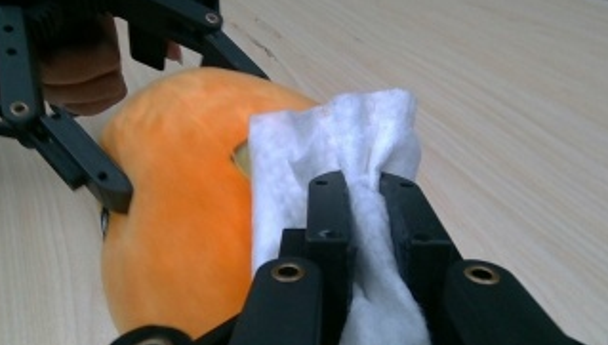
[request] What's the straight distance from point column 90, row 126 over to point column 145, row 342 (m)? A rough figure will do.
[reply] 0.31 m
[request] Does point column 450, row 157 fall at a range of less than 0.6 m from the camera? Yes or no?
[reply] yes
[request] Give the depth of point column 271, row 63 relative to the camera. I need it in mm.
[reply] 378 mm
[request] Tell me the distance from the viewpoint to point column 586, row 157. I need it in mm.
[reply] 261 mm
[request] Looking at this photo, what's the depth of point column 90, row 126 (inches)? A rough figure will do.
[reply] 13 in
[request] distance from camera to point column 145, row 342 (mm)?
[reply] 58 mm
